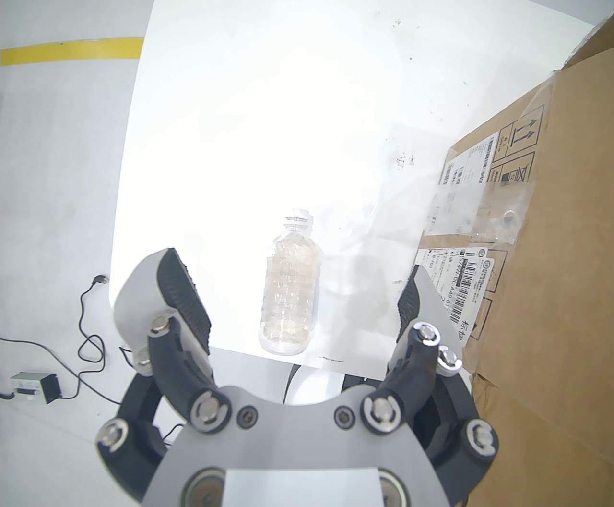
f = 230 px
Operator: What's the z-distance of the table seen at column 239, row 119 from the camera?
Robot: 0.319m.
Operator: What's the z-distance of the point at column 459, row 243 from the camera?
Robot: 0.228m.
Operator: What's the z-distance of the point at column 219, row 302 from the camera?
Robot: 0.341m.
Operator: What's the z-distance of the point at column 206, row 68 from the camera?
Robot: 0.315m.
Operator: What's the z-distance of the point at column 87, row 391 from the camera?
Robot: 1.033m.
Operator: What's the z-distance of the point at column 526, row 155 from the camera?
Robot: 0.162m.
